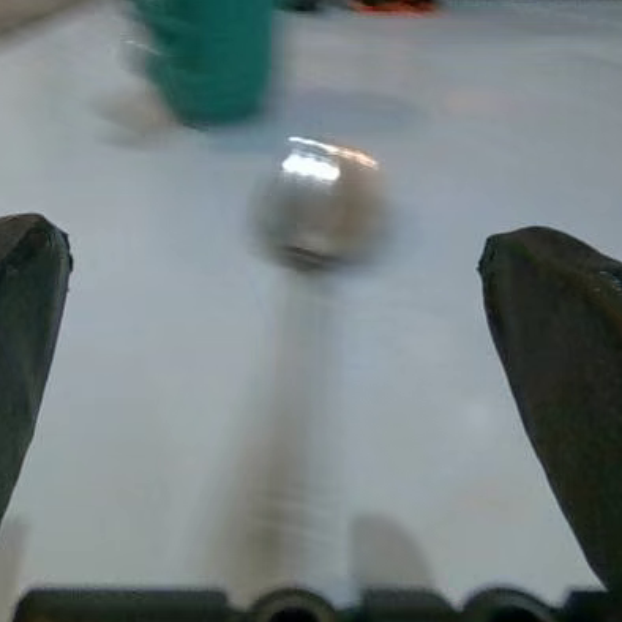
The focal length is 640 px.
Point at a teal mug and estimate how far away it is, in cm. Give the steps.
Pixel: (191, 63)
Endpoints: (142, 24), (273, 30)
Size in pixels = sqrt((273 - 142)**2 + (30 - 24)**2) = 131 px
Physical size ~ 6.6 cm
Depth = focal length * physical size / size in pixels = 640 * 6.6 / 131 = 32.2 cm
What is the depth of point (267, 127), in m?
0.343
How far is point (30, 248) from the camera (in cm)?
8.6
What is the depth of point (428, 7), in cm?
61.5
